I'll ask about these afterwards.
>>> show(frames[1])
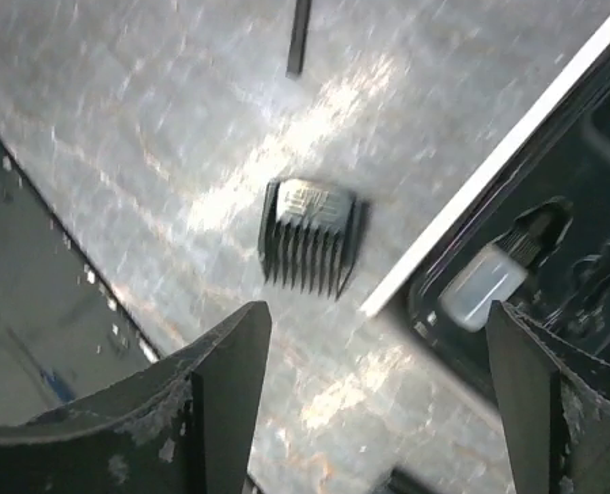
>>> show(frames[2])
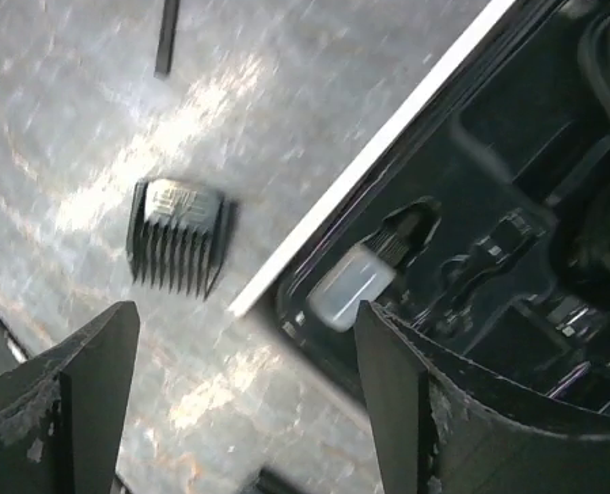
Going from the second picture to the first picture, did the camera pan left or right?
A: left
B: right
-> A: left
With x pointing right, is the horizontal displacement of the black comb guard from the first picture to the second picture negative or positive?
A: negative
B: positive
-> A: negative
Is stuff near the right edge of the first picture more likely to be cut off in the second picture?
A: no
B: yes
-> A: no
